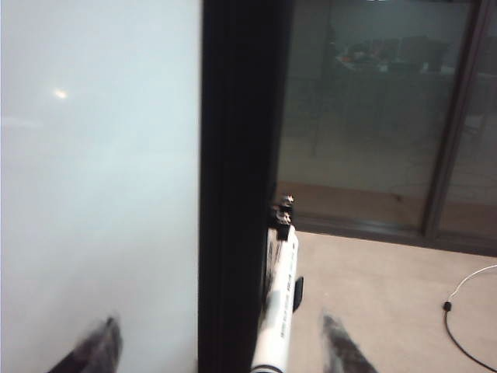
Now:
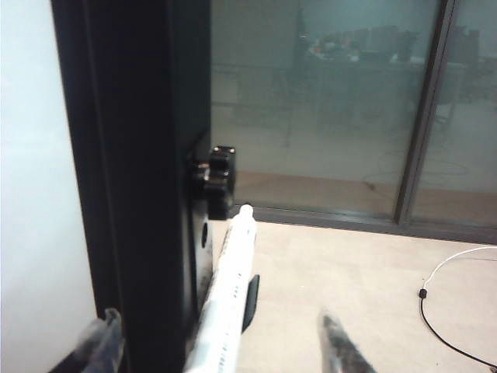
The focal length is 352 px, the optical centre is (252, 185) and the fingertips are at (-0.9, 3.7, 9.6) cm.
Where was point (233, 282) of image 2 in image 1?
[286, 280]
